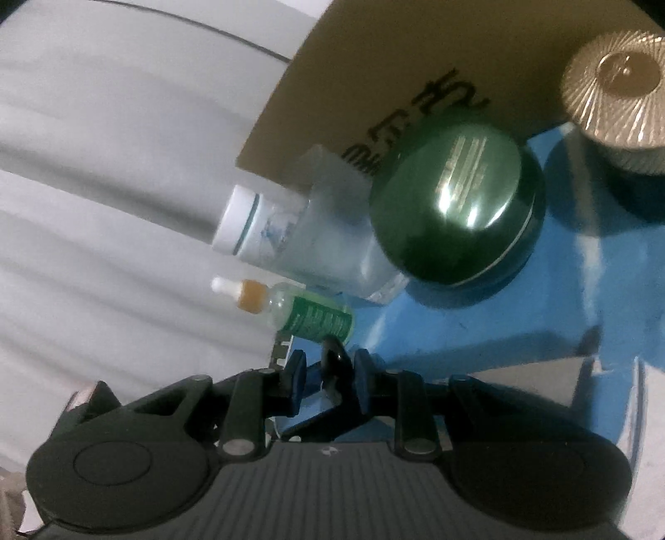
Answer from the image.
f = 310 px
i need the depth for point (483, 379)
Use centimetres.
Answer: 13 cm
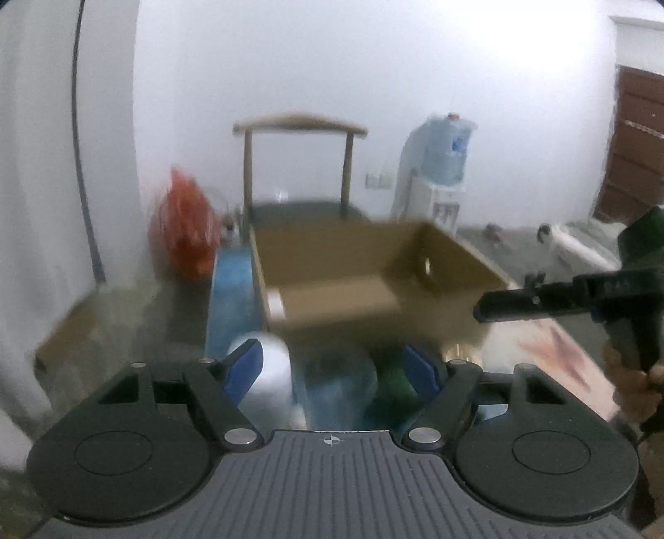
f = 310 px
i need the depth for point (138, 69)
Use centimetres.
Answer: 81 cm
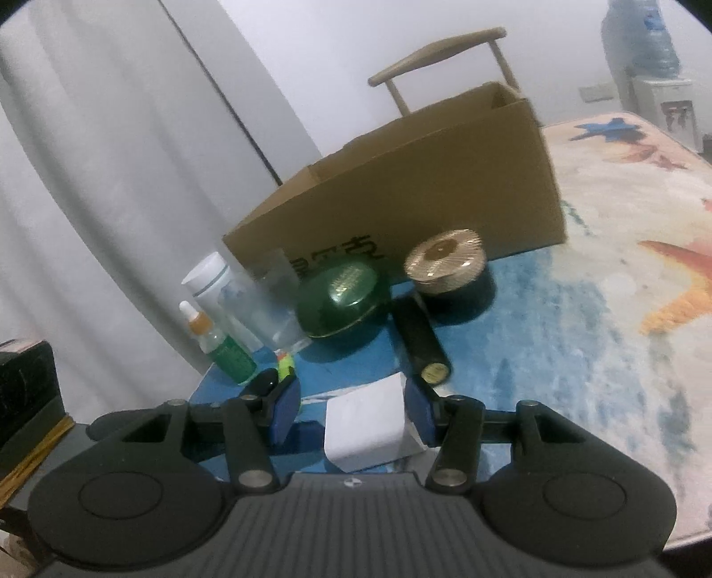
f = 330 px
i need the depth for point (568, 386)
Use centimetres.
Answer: 16 cm
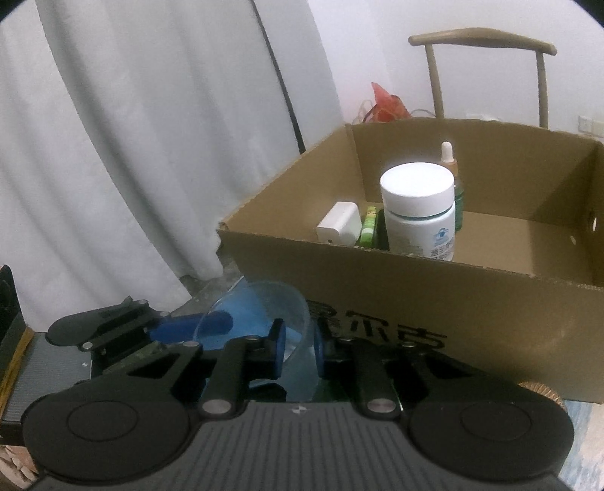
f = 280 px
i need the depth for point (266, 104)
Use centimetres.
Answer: 118 cm
